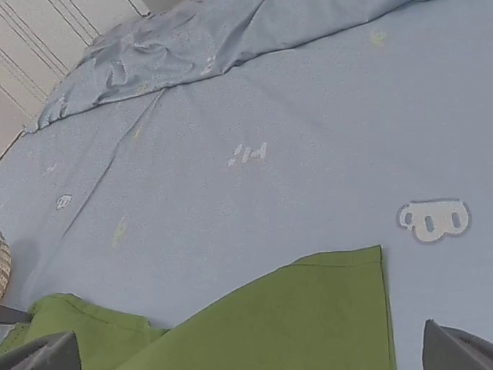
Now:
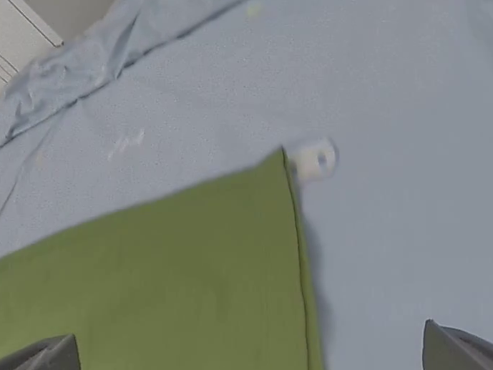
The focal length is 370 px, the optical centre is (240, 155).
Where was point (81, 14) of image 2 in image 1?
out of view
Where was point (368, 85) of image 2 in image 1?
out of view
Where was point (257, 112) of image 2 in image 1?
[390, 157]
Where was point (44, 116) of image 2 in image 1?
[139, 92]
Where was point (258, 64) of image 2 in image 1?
[388, 104]
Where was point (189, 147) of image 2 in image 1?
[320, 175]
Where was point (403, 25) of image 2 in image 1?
out of view
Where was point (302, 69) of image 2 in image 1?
[434, 125]
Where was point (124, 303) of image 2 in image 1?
[265, 314]
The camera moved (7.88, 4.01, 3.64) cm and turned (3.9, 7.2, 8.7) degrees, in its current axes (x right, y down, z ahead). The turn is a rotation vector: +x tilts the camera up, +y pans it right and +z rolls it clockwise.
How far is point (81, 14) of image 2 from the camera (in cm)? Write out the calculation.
Match in image 1: out of view, so can't triangulate
Estimated depth ≈ 136.2 cm
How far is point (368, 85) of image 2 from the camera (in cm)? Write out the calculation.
Match in image 1: out of view, so can't triangulate
Estimated depth ≈ 23.3 cm
